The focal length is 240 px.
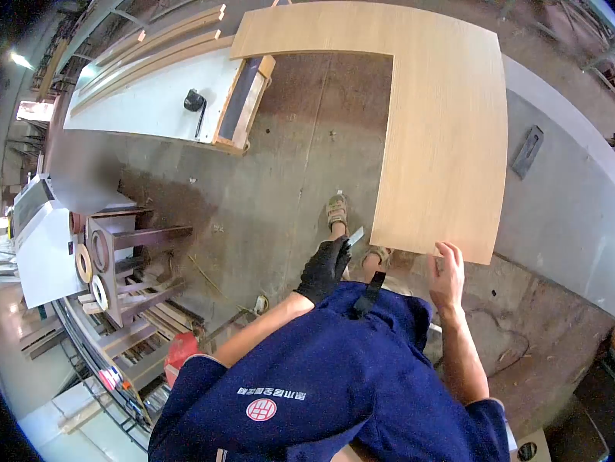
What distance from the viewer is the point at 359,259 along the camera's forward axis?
132.8cm

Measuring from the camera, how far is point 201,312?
1.68 m

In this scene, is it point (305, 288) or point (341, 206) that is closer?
point (305, 288)

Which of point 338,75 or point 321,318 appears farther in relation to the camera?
point 338,75

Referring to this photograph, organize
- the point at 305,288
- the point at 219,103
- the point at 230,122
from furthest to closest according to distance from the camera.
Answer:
the point at 230,122 → the point at 219,103 → the point at 305,288

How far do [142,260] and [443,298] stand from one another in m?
2.24

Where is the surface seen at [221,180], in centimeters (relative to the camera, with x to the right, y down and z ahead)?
(-60.0, -34.6, 155.4)

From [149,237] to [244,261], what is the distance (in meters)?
0.97

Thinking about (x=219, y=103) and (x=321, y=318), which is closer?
(x=321, y=318)

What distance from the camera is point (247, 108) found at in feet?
3.83

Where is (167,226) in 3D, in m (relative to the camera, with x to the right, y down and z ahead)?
(-1.143, -0.037, 1.692)

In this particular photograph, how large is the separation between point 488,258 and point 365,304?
33.7 cm

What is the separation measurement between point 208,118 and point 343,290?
2.016ft

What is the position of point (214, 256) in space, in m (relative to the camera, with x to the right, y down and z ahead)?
(-0.681, 0.182, 1.637)

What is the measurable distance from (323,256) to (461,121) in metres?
0.47

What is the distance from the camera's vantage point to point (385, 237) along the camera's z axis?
0.52 m

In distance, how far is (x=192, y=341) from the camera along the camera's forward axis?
1.07m

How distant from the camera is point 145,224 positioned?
173.3 cm

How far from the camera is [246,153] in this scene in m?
1.45

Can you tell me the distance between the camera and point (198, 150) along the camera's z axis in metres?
1.57

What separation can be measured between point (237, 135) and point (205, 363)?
1179mm

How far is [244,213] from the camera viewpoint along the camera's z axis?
4.970 feet

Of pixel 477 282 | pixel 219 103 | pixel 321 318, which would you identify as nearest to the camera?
pixel 321 318
